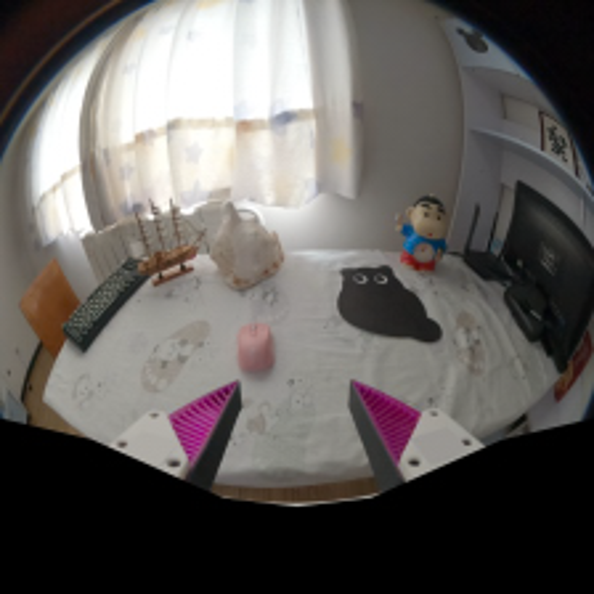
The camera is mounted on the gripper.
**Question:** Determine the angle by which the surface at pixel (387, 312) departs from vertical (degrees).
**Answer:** 90

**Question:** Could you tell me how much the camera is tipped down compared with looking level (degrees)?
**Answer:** 40

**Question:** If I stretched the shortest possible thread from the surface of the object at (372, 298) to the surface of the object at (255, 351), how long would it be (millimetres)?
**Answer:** 163

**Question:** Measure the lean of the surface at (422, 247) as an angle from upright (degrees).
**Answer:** 1

